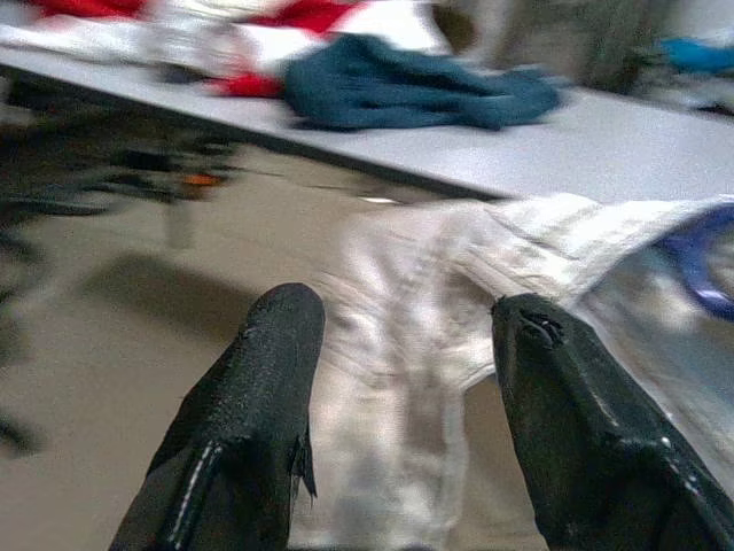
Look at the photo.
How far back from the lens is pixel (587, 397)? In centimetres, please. It's roughly 6.5 centimeters from the lens.
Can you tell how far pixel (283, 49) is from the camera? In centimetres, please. 51.3 centimeters.
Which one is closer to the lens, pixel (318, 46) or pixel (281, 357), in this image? pixel (281, 357)
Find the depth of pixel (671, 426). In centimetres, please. 6.0 centimeters, roughly.
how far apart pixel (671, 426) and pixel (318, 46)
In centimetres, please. Close to 45.8 centimeters.
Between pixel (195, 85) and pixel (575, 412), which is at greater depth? The farther one is pixel (195, 85).
